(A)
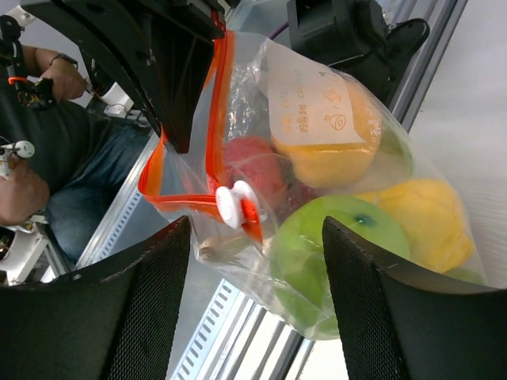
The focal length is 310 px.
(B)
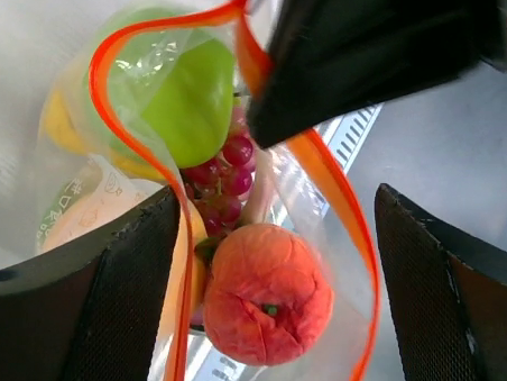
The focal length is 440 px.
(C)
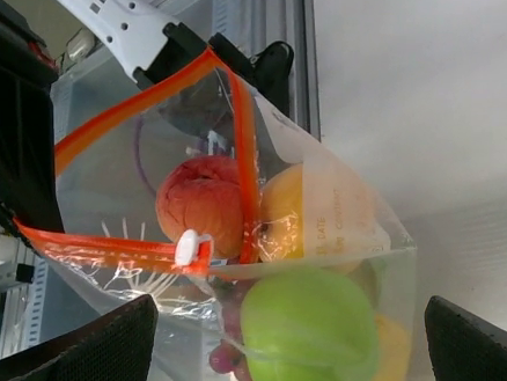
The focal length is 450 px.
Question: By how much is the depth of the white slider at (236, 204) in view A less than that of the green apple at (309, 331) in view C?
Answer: 2.7 inches

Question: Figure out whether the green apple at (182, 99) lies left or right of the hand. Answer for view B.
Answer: left

